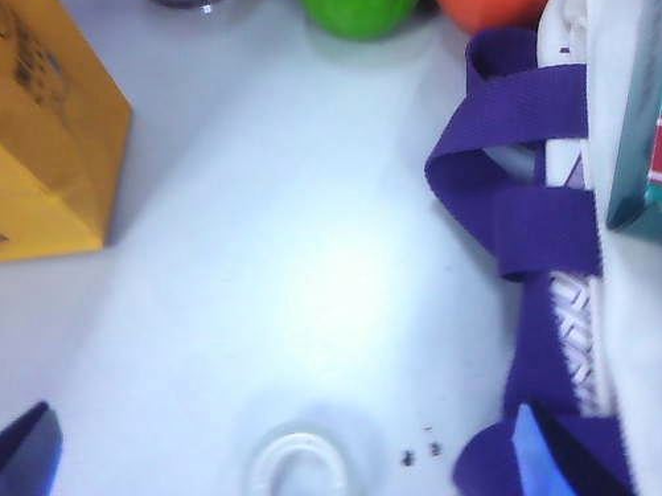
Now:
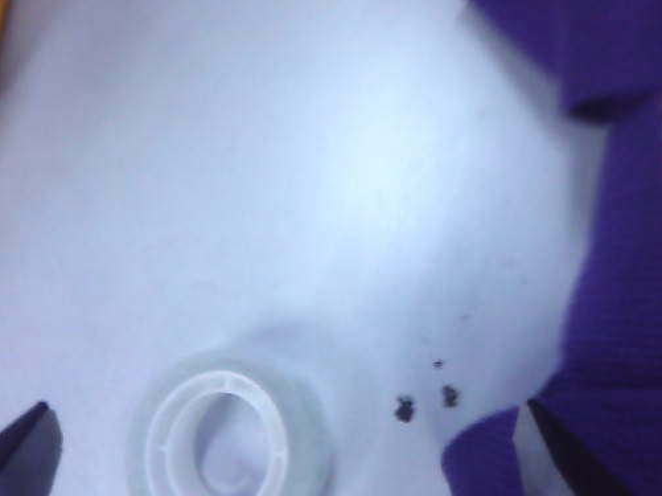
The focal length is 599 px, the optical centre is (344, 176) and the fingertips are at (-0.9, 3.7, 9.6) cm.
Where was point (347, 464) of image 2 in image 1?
[373, 494]
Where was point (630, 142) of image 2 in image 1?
[534, 294]
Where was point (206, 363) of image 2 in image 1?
[287, 429]
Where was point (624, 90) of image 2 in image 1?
[530, 268]
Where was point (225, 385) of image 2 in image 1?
[299, 444]
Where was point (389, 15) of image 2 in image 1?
[388, 202]
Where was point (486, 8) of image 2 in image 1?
[452, 207]
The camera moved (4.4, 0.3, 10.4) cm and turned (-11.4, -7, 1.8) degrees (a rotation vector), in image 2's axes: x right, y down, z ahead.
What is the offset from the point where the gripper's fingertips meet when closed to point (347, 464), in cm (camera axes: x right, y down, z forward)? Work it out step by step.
Match in image 1: (373, 494)
Lens distortion: small
With the camera's turn undone = (373, 494) rotated by (11.4, 7, -1.8) degrees = (450, 355)
Disparity in y = 355 − 464 = -109 px
Pixels from centre = 355 − 176 = 179 px
Depth = (focal length × move down − pixels from centre × move ahead) ÷ disparity = (599 × 0.3 − 179 × 10.4) ÷ (-109) = (179.7 − 1861.6) ÷ (-109) = -1681.9 ÷ (-109) = 15.4 cm
Right of the camera = (x − centre x) × depth ÷ focal length = (347 − 344) × 15.4 ÷ 599 = 0.1 cm
Down from the camera = (y − centre y) × depth ÷ focal length = (464 − 176) × 15.4 ÷ 599 = 7.4 cm
Offset = (right, down, depth) − fingertips = (0.1, 7.4, 15.4) − (-0.9, 3.7, 9.6) = (1.0, 3.7, 5.8) cm
Between the fingers? no
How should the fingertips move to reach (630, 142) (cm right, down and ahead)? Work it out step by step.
Match in image 1: (534, 294)
Lens distortion: small, but the parallax is too slight for a reliable depth
Depth by eye ≈ 11.3 cm
Right of the camera = (x − centre x) × depth ÷ focal length = (630 − 344) × 11.3 ÷ 599 = 5.4 cm
Down from the camera = (y − centre y) × depth ÷ focal length = (142 − 176) × 11.3 ÷ 599 = -0.6 cm
Offset = (right, down, depth) − fingertips = (5.4, -0.6, 11.3) − (-0.9, 3.7, 9.6) = (6.3, -4.3, 1.7) cm
Between the fingers? no
